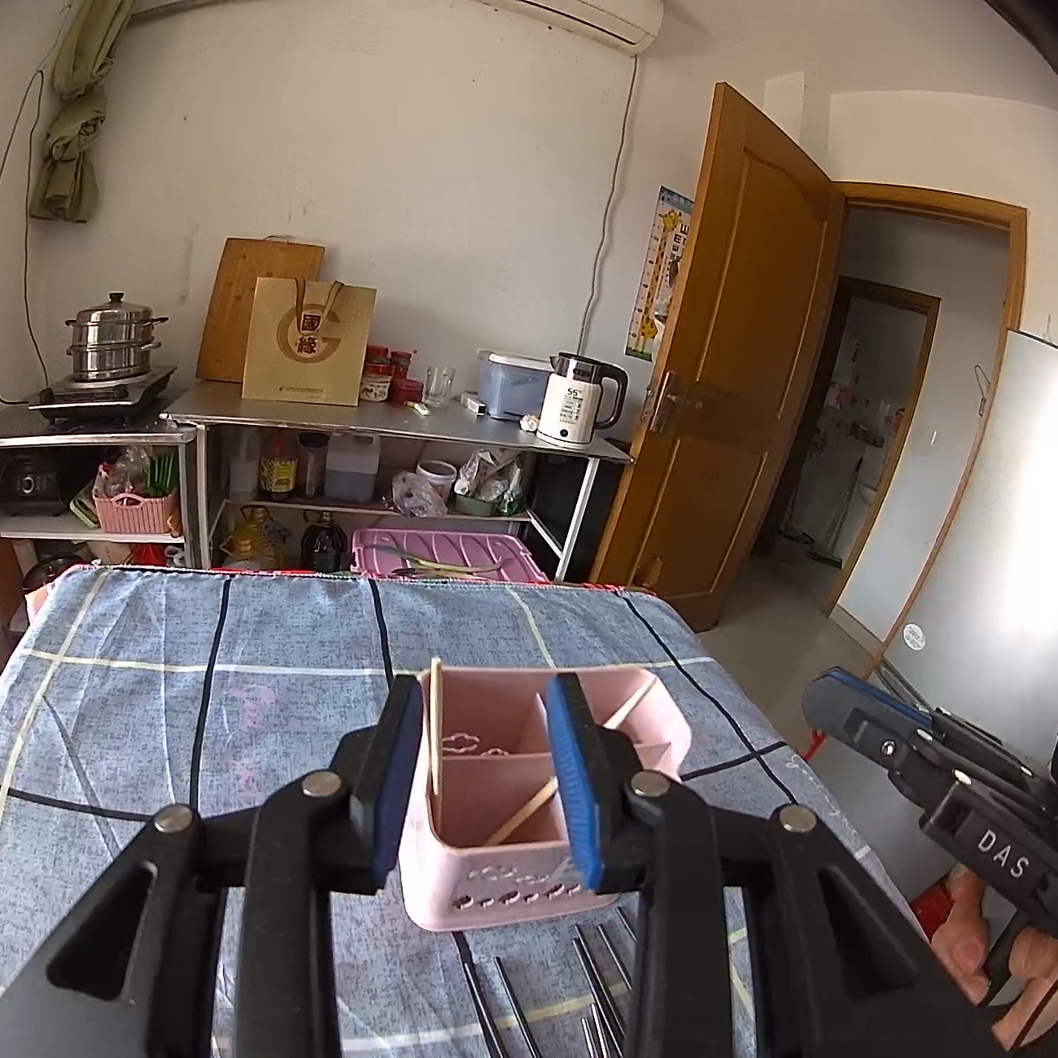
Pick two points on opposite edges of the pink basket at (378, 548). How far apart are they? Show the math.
Real span ≈ 53.1 cm
Edge pixels: (353, 549), (532, 559)
Apparent span = √((532 - 353)² + (559 - 549)²) = 179 px
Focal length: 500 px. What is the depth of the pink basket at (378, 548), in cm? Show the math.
Distance from the camera = focal length × real span / apparent span = 500 × 53.1 / 179 = 148.3 cm
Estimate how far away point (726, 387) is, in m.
1.348
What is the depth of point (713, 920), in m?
0.046
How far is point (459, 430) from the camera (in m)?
1.211
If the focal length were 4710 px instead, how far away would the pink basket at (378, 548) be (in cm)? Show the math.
Distance from the camera = focal length × real span / apparent span = 4710 × 53.1 / 179 = 1397.2 cm
